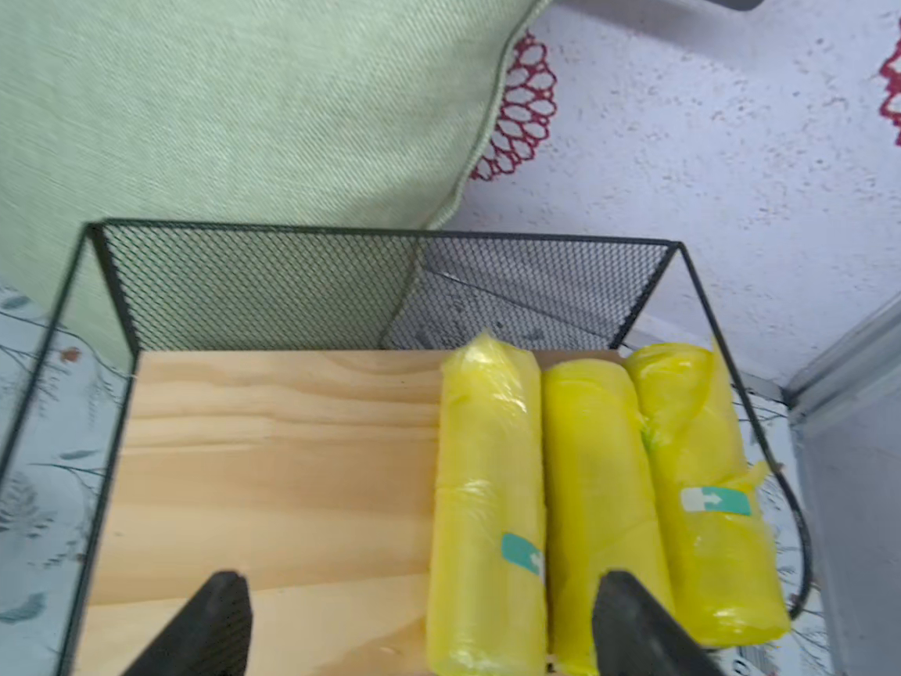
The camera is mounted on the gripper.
> Suppose the yellow roll seen at <486, 602> slid a tiny bit right within the picture. Would its on-screen distance from the teal sticker seen at <700, 498> grow?
no
> If the image is turned a quarter turn counterclockwise, does the teal sticker seen at <700, 498> end up lower or higher than the yellow roll seen at <486, 602>?
higher
